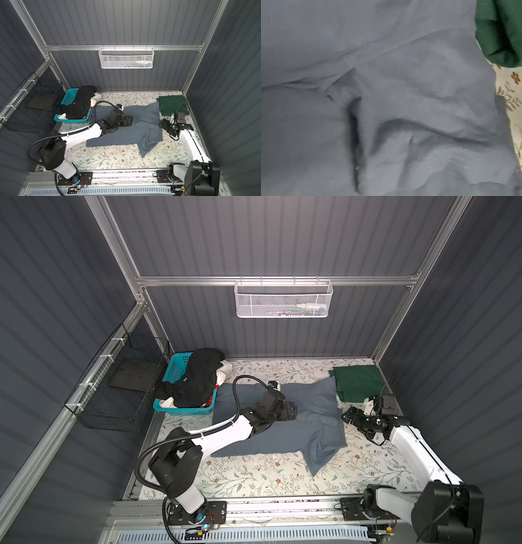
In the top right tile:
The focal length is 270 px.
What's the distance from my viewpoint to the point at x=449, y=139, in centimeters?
27.9 centimeters
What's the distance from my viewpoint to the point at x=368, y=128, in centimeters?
24.5 centimeters
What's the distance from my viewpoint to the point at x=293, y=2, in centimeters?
24.6 centimeters
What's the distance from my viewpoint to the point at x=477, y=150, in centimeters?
28.9 centimeters
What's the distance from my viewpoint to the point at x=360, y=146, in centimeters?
23.6 centimeters
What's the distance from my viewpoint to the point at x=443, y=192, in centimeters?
28.3 centimeters
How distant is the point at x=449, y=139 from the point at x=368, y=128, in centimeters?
8.4 centimeters
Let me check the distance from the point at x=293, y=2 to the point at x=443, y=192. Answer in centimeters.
22.8 centimeters
